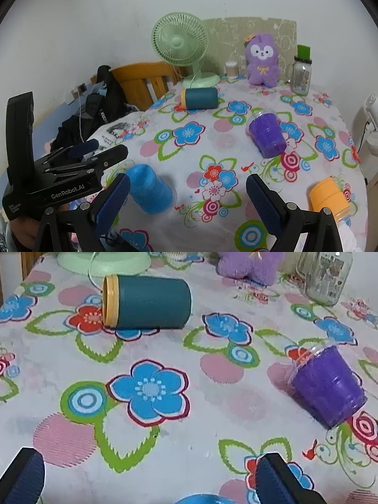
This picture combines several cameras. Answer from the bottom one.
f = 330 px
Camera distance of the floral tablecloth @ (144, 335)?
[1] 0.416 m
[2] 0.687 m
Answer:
[1]
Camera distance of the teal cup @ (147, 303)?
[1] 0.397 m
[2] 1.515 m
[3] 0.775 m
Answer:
[1]
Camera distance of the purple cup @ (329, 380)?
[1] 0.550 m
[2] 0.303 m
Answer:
[2]
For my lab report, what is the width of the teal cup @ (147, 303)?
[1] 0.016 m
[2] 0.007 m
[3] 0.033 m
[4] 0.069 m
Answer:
[4]
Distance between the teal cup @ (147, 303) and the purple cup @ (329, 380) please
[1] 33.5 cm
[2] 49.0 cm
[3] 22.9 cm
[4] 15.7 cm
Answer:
[3]
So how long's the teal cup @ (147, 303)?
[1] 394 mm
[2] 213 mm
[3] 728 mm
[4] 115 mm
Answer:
[4]
